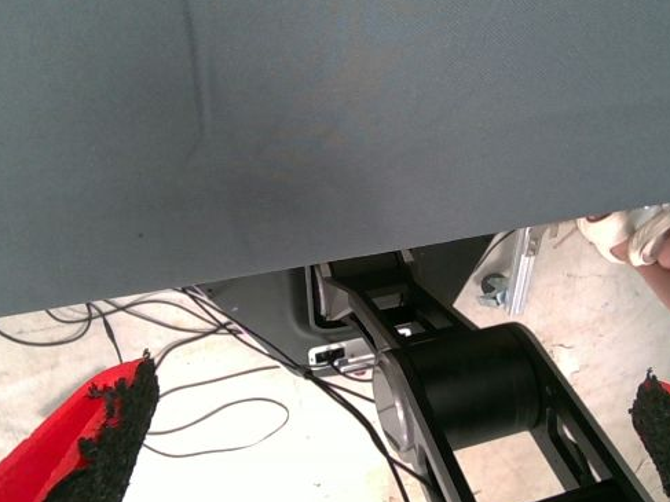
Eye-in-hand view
**How far from point (403, 317) is point (478, 388) (cm)?**
roughly 34.7cm

**Length of the straight line joining point (512, 79) and point (512, 74) (cm)?**
roughly 0.2cm

**depth from camera for point (512, 79)
I need it in cm.**
roughly 24.3cm

**Estimate the real-world distance between point (300, 289) and point (83, 171). I need it in cm.**
roughly 77.3cm

